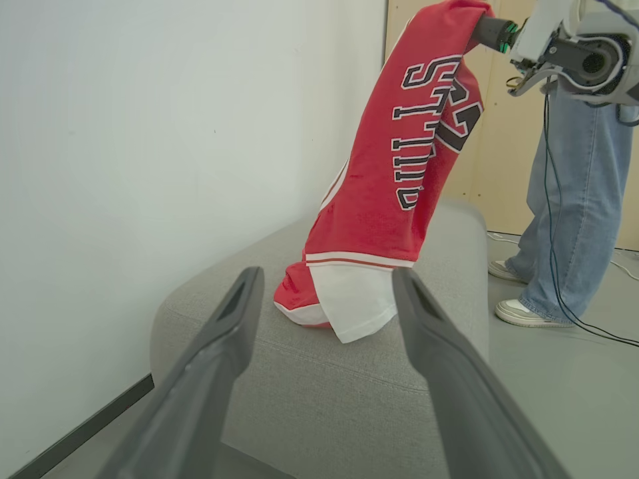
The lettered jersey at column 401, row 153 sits 37.6 cm from the camera.
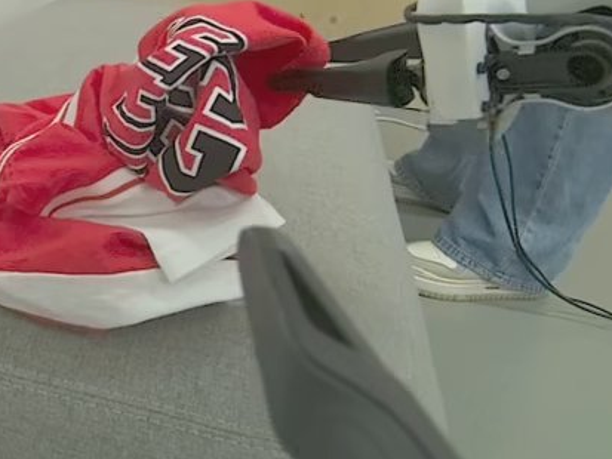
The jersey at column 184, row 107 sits 37.7 cm from the camera.
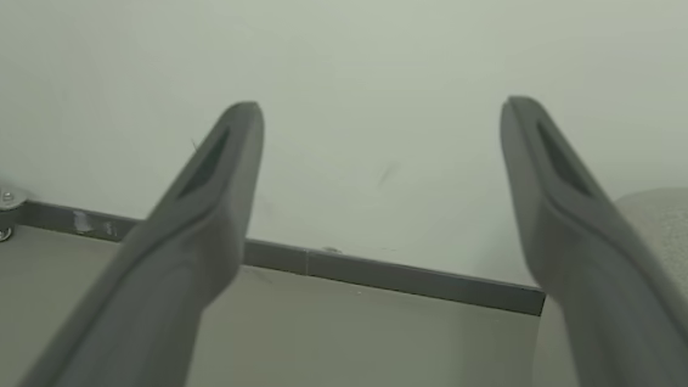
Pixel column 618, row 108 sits 73.3 cm from the camera.
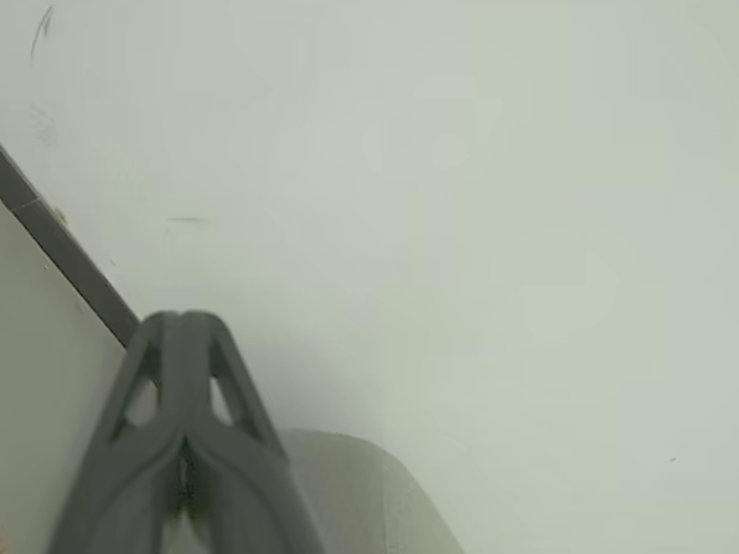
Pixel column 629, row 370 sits 100.2 cm from the camera.
